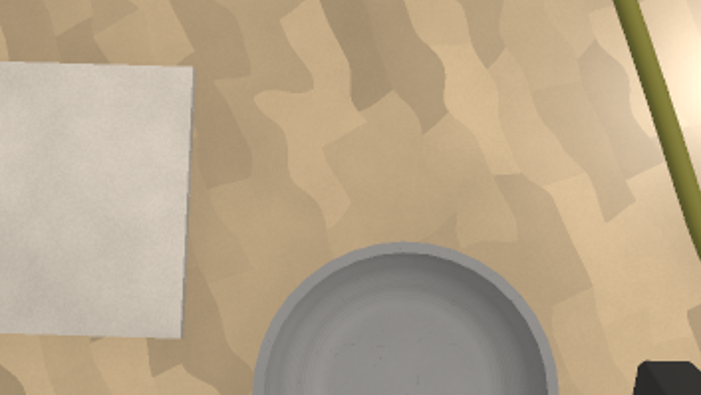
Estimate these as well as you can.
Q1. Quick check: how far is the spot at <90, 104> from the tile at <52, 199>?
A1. 3.0 centimeters

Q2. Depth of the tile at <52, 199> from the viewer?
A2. 23.7 centimeters

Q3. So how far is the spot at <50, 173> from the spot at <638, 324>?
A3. 17.6 centimeters

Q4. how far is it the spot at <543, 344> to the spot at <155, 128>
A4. 12.5 centimeters

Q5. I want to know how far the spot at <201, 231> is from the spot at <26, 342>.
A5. 6.0 centimeters

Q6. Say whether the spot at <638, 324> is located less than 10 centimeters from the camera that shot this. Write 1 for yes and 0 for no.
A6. 0

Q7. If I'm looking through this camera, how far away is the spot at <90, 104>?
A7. 24.0 centimeters

